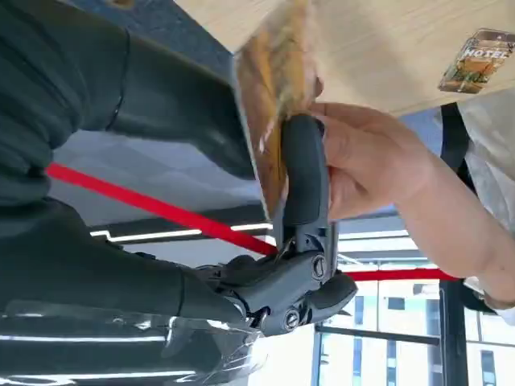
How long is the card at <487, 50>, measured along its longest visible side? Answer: 3.8 in
